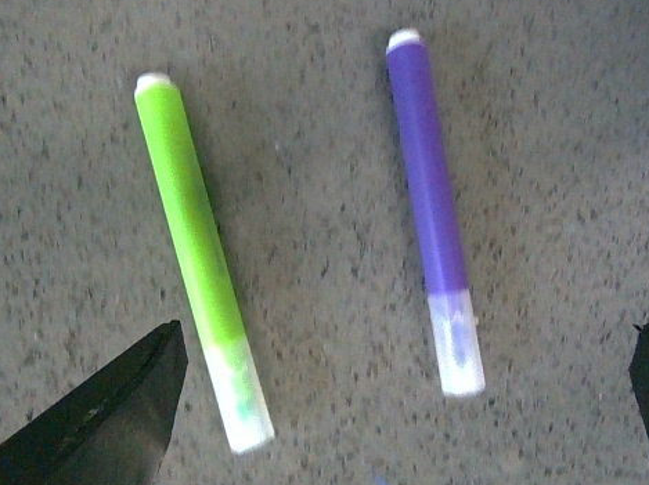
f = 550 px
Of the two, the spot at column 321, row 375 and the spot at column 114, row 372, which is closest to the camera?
spot at column 114, row 372

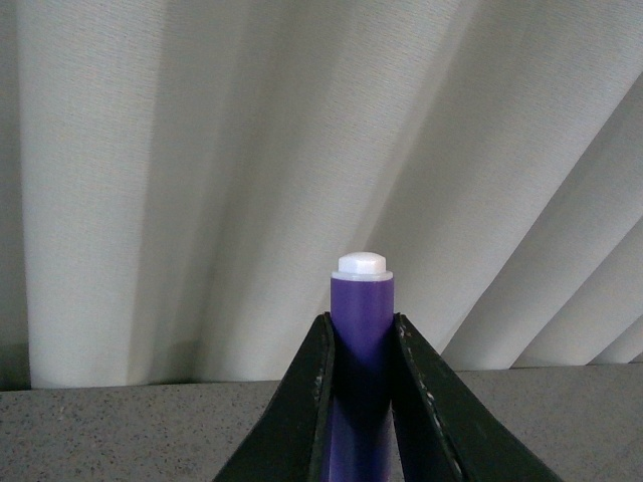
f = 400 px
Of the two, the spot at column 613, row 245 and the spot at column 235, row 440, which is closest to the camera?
spot at column 235, row 440

